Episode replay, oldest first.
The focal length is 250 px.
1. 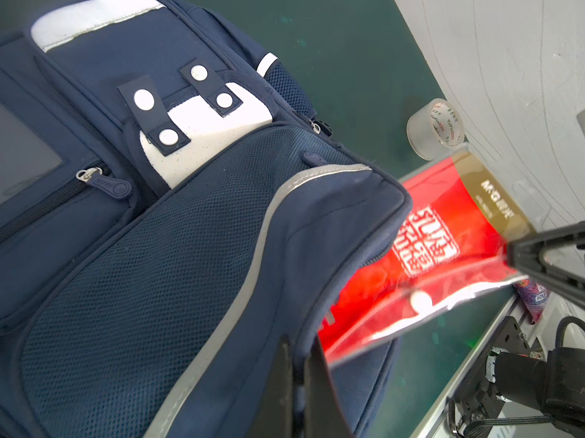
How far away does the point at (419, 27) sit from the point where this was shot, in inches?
It's about 20.7 in away.
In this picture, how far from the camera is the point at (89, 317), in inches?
It's roughly 5.8 in from the lens.
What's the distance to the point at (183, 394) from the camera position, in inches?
5.0 in, roughly.
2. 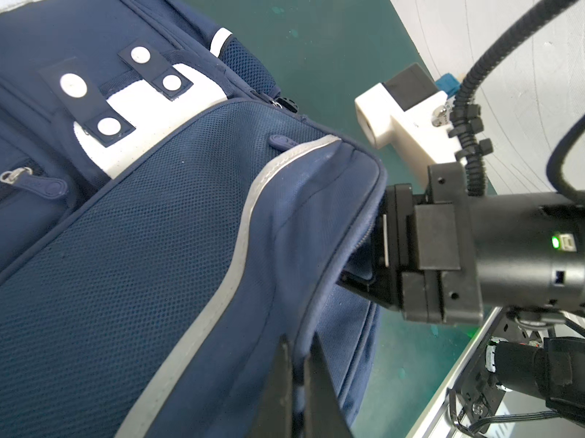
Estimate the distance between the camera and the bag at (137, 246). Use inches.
It's about 5.9 in away.
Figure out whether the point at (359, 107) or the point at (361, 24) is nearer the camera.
The point at (359, 107) is nearer the lens.
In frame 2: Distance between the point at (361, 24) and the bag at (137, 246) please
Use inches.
Somewhere around 20.6 in.
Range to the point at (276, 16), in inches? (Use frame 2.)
That's 14.5 in.
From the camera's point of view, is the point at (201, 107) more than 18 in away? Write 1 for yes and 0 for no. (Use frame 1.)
0
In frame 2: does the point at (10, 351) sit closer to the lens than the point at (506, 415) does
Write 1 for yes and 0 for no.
1
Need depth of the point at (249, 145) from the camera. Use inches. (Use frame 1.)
Estimated at 7.3 in.
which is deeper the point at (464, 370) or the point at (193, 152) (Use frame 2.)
The point at (464, 370), it's more distant.
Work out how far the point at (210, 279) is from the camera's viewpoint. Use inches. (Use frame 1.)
The camera is 6.1 in from the point at (210, 279).
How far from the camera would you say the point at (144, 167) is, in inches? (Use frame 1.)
Approximately 7.2 in.
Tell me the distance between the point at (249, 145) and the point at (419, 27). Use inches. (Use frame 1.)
The distance is about 22.6 in.
